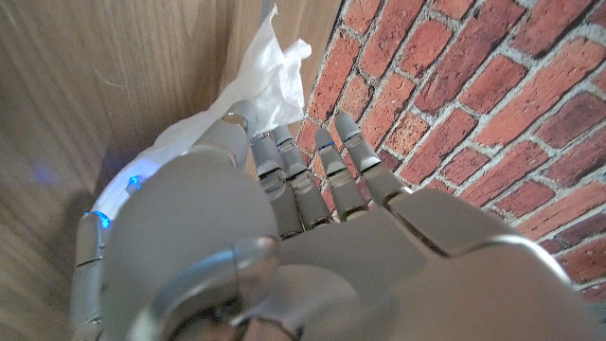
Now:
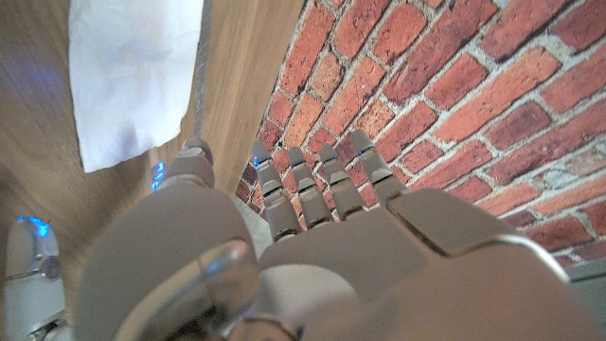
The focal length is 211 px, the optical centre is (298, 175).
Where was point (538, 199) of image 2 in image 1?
out of view
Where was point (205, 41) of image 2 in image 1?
hidden
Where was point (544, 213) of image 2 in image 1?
out of view
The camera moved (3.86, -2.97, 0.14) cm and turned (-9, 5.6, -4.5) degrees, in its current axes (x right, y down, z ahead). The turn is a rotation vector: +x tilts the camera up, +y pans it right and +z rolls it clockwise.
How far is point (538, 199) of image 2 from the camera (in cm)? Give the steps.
Match in image 1: out of view, so can't triangulate
Depth by eye ≈ 50.5 cm
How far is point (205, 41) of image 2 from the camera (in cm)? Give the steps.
Match in image 1: hidden, so can't triangulate
Depth by eye ≈ 30.0 cm
